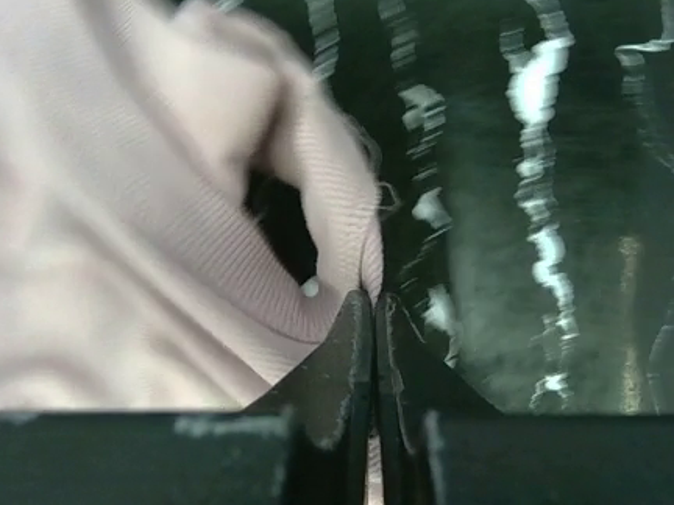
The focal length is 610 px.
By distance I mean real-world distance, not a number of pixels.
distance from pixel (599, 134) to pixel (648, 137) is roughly 16 millimetres
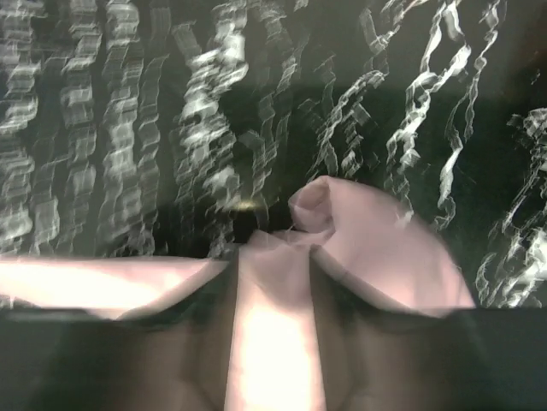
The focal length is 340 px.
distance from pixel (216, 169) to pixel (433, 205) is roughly 228 millimetres
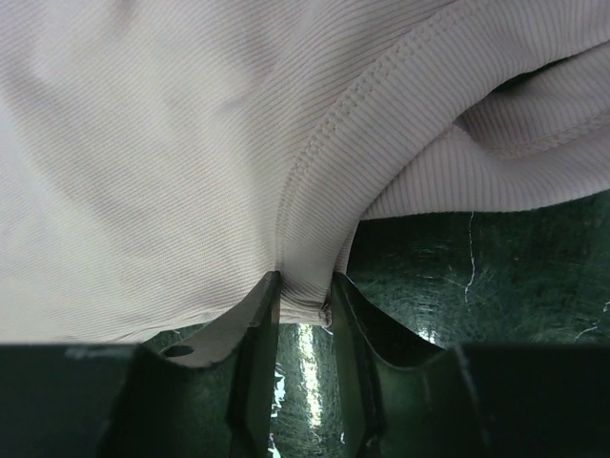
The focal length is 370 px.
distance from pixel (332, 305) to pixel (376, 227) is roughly 36 millimetres
